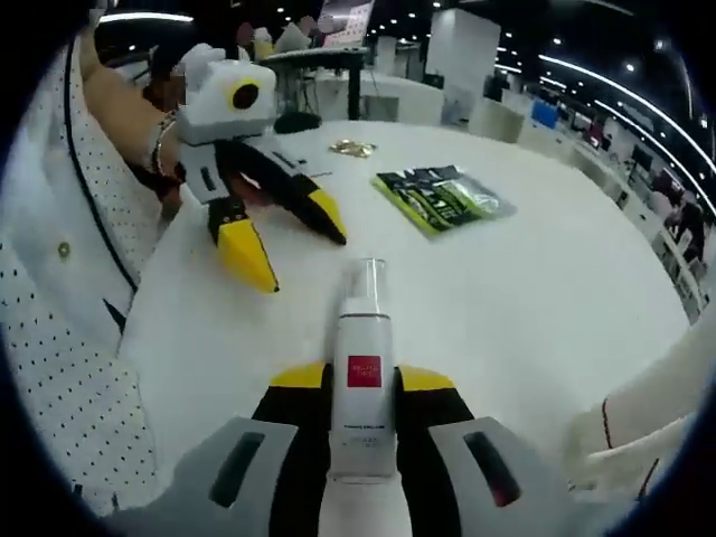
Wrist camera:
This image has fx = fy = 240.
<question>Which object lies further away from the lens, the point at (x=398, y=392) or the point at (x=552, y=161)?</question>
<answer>point at (x=552, y=161)</answer>
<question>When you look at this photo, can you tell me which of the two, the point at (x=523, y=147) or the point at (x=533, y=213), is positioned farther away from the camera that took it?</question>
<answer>point at (x=523, y=147)</answer>
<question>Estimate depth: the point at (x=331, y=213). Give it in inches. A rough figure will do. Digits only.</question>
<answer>7</answer>
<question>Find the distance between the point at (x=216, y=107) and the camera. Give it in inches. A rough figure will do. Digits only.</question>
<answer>5</answer>
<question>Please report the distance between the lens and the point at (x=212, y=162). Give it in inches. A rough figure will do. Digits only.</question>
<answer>5</answer>
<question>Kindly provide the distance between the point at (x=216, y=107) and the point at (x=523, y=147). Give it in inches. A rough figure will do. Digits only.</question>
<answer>123</answer>
